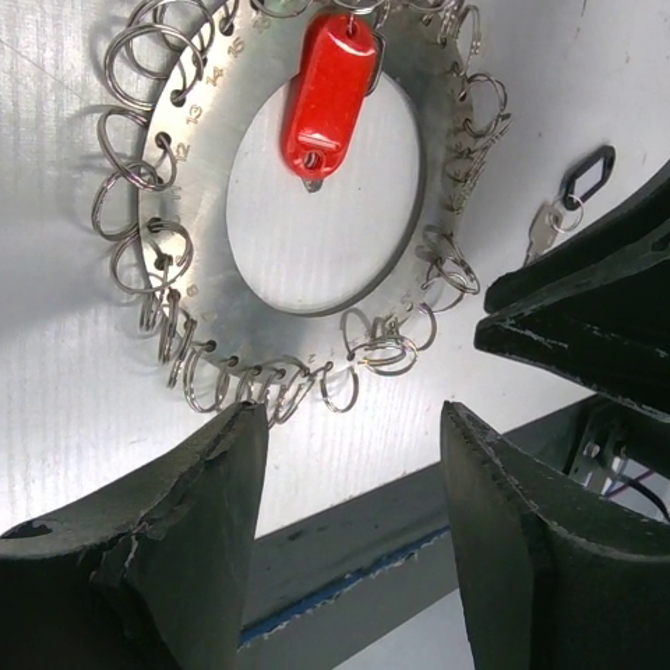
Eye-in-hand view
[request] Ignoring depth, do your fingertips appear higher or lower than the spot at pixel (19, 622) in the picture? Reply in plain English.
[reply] In the picture, the fingertips appear higher than the spot at pixel (19, 622).
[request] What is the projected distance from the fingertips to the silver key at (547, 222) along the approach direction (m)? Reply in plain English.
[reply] Around 0.16 m to go.
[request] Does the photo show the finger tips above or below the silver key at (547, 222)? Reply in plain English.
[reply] The finger tips appear below the silver key at (547, 222) in the photo.
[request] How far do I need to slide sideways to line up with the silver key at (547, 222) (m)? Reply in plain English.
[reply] 0.10 m to the right, roughly.
